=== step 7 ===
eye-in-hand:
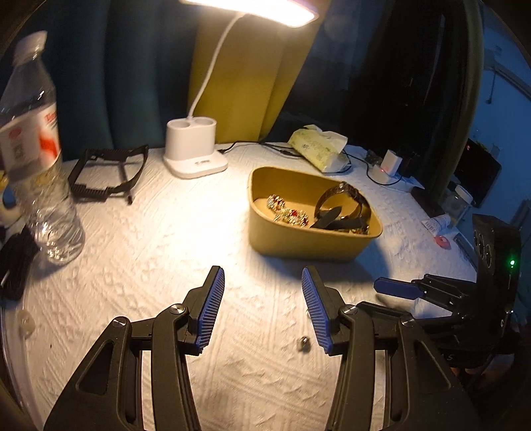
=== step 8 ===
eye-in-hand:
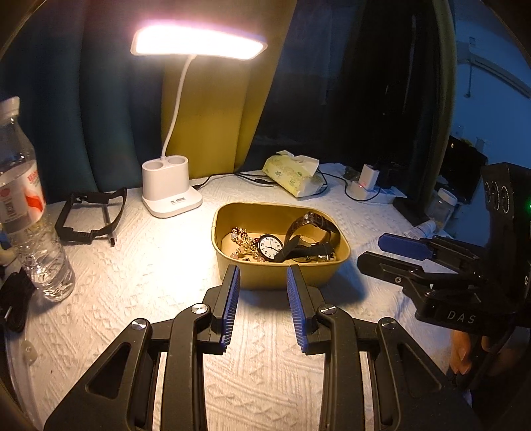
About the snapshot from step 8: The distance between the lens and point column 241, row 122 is 0.418 m.
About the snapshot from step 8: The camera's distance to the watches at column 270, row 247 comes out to 0.270 m.
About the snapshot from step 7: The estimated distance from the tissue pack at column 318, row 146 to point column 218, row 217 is 0.266 m.
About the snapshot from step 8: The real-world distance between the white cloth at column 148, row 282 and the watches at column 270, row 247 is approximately 0.161 m.
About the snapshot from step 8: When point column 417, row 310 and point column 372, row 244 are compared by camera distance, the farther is point column 372, row 244.
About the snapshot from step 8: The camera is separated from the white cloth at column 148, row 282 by 0.205 m.
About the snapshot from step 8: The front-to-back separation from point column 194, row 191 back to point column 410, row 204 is 0.091 m.
